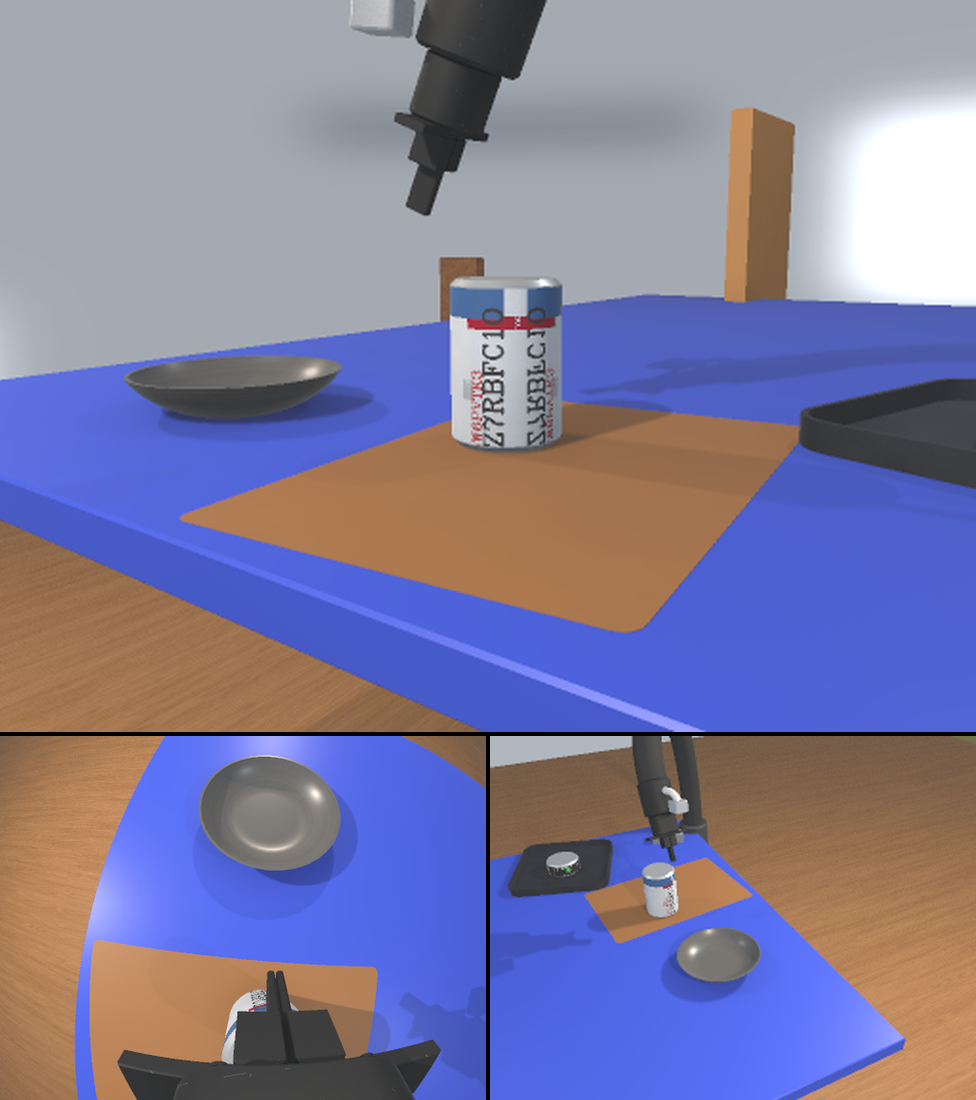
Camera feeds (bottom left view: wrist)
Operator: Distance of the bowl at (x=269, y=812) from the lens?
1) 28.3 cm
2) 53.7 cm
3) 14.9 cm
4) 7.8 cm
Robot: 1
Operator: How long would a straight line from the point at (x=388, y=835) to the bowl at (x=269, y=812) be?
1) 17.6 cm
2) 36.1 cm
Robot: 1
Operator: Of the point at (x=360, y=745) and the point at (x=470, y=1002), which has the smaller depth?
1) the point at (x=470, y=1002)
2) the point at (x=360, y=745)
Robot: 1
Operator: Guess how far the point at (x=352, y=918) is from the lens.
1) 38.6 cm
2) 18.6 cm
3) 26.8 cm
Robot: 3
